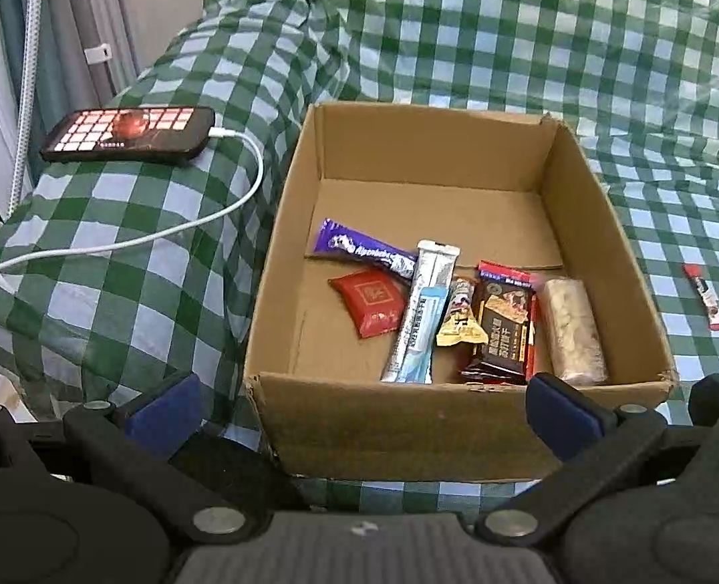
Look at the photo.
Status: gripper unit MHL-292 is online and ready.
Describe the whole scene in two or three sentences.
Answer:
An open box holding several wrapped snacks sits on a green and white checked cloth. A phone with a white cable plugged in lies on the cloth to the left, and a small red and white packet lies to the right of the box. The dark jaws of a gripper with blue pads show along the bottom edge.
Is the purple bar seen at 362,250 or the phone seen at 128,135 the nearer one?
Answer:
the phone
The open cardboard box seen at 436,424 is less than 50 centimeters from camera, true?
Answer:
yes
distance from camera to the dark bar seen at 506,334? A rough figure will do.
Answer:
roughly 39 centimeters
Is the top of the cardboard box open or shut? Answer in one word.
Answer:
Open
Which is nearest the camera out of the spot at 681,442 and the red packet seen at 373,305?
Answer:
the spot at 681,442
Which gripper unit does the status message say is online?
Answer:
The gripper unit that is online is MHL-292.
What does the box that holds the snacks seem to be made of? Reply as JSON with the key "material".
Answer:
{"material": "cardboard"}
